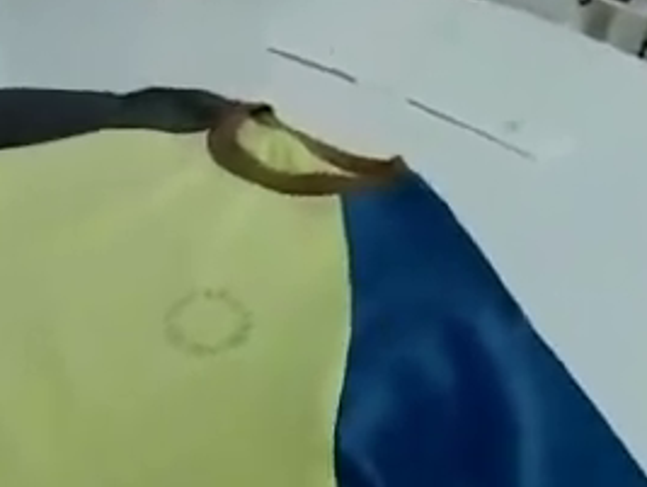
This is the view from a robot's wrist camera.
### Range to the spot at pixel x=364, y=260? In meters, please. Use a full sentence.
The distance between the lens and the spot at pixel x=364, y=260 is 0.221 meters.

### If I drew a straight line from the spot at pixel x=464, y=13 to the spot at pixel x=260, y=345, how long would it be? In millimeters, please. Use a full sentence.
Between the spot at pixel x=464, y=13 and the spot at pixel x=260, y=345, the distance is 739 millimeters.

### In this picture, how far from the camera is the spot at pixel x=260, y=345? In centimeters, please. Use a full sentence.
The depth of the spot at pixel x=260, y=345 is 17.4 centimeters.

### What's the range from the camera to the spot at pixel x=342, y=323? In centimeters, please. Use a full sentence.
In this image, the depth of the spot at pixel x=342, y=323 is roughly 19.0 centimeters.

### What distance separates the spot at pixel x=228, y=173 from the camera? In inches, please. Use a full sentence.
Along the camera's viewing axis, the spot at pixel x=228, y=173 is 10.6 inches out.

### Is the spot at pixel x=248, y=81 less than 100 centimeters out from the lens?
yes

